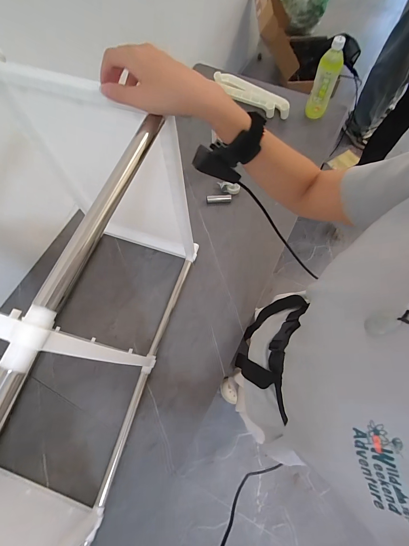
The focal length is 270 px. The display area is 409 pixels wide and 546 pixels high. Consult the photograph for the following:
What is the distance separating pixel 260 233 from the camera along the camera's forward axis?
75.7 centimetres

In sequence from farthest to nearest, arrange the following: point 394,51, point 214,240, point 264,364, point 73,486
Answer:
point 394,51, point 214,240, point 73,486, point 264,364

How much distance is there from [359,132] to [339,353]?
83.27 inches

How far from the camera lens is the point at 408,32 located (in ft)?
4.47

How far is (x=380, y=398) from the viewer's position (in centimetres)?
18.6

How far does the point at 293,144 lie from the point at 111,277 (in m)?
0.73

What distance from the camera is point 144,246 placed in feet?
2.47

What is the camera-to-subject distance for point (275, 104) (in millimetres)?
920

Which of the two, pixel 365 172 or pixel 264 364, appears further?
pixel 264 364

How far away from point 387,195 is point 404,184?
17 mm

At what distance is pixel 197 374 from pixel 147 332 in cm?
15.9

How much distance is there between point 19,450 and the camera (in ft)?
1.88

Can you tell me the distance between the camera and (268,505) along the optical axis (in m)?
1.08

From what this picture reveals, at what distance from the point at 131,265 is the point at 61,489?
50.6 centimetres

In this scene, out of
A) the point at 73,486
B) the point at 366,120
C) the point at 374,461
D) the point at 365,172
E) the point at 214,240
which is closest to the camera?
the point at 374,461

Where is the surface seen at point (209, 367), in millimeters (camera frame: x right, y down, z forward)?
(12, 221, 631)

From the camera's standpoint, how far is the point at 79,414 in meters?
0.59

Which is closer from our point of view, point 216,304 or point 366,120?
point 216,304

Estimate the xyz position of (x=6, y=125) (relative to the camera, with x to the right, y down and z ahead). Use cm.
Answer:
(-33.7, -25.2, 45.8)

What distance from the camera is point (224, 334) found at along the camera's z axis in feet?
2.19

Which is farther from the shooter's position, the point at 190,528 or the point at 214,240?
the point at 190,528

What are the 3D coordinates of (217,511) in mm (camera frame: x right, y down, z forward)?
(51, 954, 1075)

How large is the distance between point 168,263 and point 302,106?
72.5 centimetres
